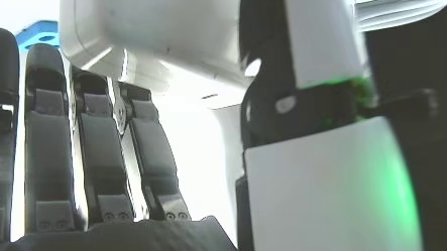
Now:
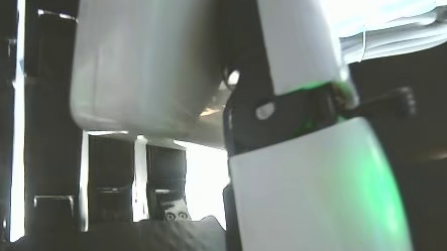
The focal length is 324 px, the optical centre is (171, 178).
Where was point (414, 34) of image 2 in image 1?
[403, 7]
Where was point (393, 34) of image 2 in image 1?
[382, 7]
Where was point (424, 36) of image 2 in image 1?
[413, 9]
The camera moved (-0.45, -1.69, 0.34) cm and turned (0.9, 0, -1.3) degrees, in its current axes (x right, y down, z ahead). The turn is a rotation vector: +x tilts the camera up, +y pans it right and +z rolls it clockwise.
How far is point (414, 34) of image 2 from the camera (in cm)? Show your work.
Match in image 1: (403, 7)
Lens distortion: too large to triangulate
Estimated depth ≈ 27.8 cm
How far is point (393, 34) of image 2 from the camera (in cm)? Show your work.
Match in image 1: (382, 7)
Lens distortion: too large to triangulate
Estimated depth ≈ 28.1 cm
